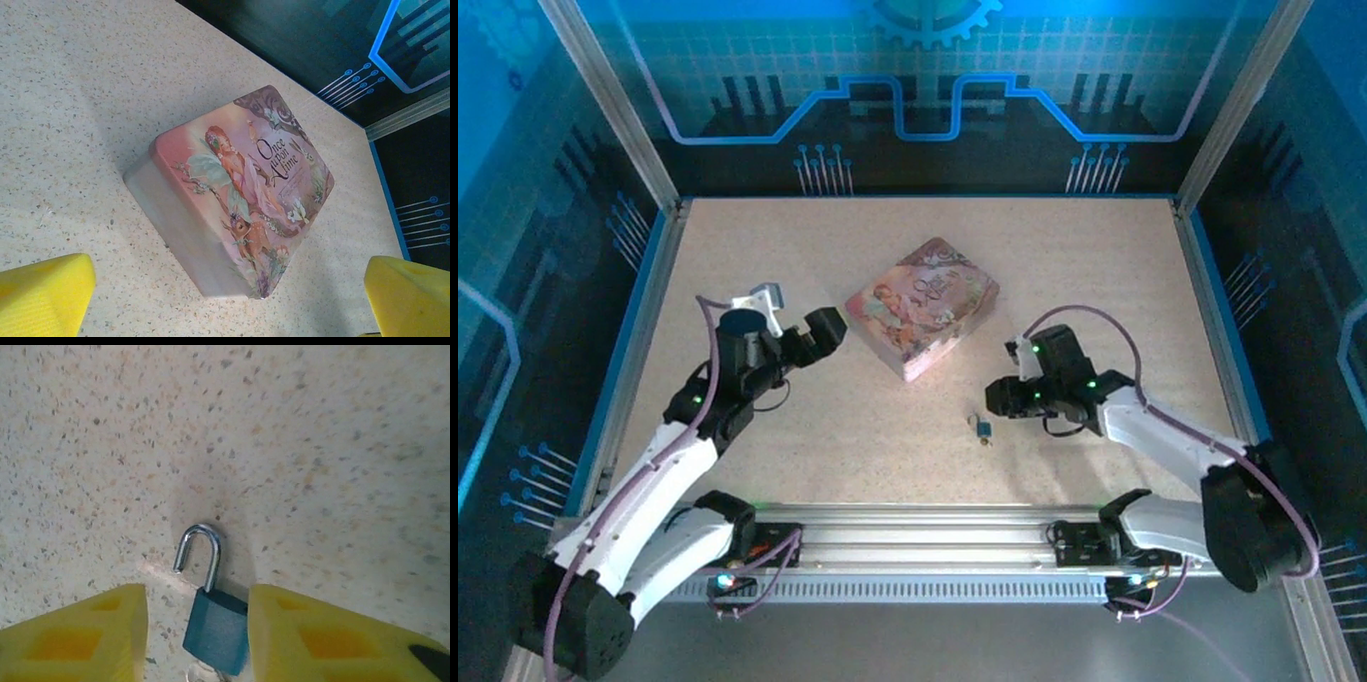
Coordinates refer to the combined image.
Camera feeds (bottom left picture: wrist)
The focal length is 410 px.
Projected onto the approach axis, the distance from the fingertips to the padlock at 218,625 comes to 3.7 centimetres.
